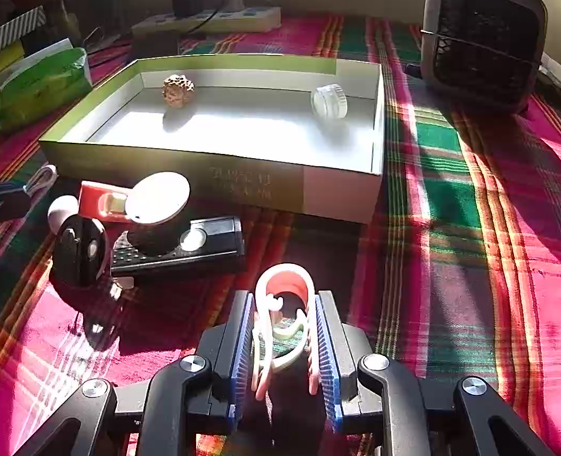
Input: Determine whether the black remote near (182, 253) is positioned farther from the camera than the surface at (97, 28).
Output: nope
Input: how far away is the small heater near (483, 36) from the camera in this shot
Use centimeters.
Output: 20.6cm
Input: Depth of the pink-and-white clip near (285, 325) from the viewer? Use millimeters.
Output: 121mm
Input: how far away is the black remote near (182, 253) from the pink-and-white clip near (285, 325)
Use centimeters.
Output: 5.7cm
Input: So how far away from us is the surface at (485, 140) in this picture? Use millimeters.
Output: 225mm
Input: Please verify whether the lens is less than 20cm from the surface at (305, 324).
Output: yep
